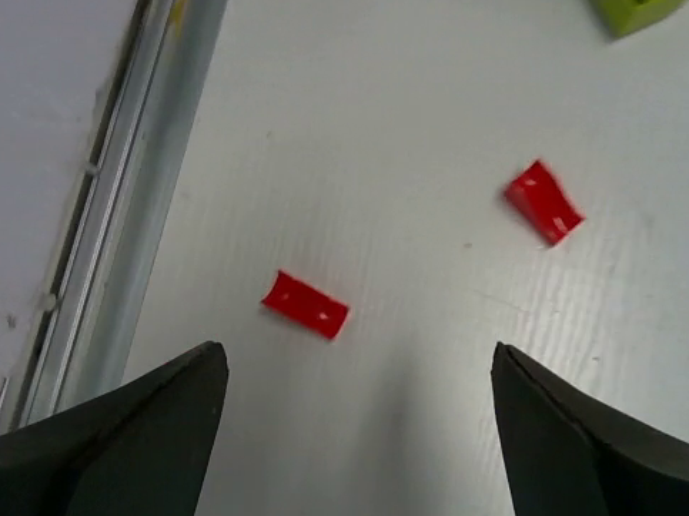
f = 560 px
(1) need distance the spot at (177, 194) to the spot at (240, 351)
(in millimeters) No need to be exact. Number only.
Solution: 77
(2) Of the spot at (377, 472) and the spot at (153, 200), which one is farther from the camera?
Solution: spot at (153, 200)
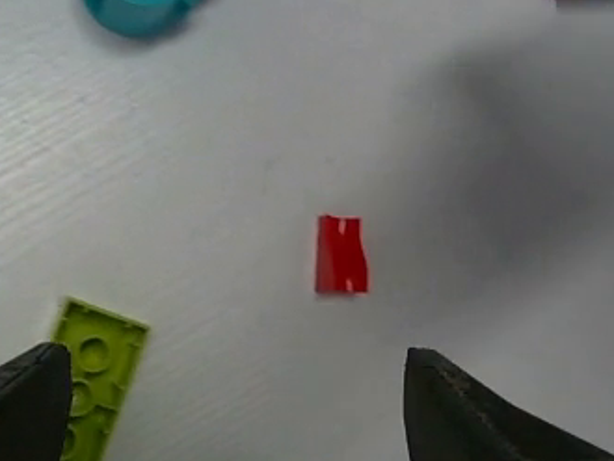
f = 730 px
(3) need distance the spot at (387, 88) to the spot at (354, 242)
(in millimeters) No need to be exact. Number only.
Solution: 73
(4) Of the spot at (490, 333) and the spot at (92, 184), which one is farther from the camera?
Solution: spot at (490, 333)
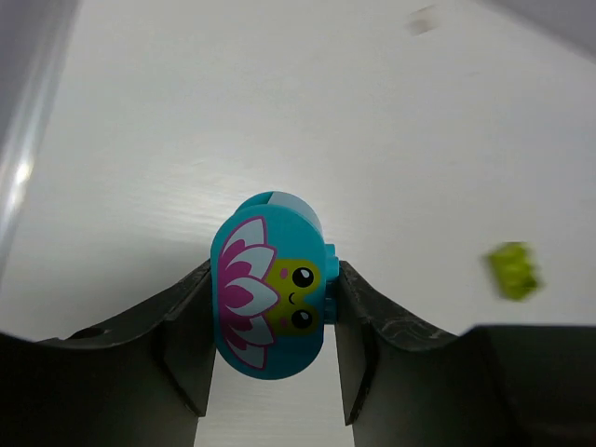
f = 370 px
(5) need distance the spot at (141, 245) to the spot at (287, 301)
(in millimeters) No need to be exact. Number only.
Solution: 161
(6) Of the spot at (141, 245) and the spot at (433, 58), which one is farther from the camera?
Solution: spot at (433, 58)
